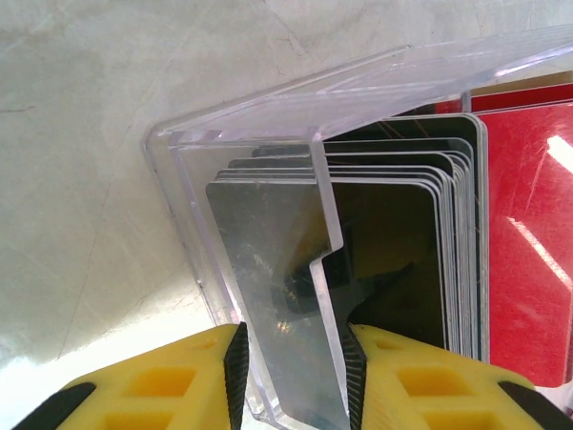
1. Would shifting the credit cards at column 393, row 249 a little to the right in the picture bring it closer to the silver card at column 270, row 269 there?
no
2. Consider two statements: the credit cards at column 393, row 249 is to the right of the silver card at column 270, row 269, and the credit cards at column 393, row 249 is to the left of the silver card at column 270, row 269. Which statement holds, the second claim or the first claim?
the first claim
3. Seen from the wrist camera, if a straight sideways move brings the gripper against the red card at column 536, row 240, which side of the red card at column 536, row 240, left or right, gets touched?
left
